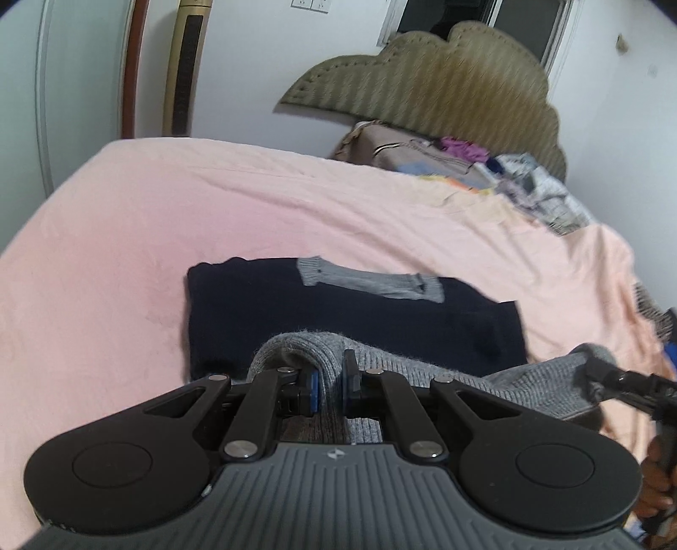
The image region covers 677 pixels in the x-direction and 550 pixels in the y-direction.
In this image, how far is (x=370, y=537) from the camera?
3.9cm

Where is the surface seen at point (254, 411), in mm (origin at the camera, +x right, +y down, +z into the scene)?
(-21, 32, 73)

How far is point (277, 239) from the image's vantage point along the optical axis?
0.43 metres

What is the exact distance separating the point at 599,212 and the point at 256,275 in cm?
237.2

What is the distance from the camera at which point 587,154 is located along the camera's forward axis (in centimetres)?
167.1

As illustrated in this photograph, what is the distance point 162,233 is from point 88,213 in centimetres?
14.1

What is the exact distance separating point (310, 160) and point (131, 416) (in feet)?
2.33

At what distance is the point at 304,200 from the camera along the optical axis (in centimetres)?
51.8

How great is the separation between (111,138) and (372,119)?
126.8 cm

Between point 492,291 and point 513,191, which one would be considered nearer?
point 492,291

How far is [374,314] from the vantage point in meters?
0.35

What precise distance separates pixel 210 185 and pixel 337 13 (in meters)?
1.19

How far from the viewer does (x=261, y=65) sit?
1.12 meters

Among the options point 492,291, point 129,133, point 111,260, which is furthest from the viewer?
point 129,133

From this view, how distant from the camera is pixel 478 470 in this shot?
5.2 centimetres

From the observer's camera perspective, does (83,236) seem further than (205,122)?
No

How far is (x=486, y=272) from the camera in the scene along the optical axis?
1.717ft

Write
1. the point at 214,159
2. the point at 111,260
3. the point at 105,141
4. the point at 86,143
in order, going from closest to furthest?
the point at 111,260, the point at 214,159, the point at 86,143, the point at 105,141

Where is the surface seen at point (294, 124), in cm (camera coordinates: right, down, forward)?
(-20.0, -75.5, 135.4)

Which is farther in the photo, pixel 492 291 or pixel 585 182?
pixel 585 182

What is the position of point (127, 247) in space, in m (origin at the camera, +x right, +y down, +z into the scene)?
(-0.262, -0.046, 0.333)

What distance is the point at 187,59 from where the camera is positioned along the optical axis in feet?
2.84

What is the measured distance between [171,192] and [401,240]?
385mm
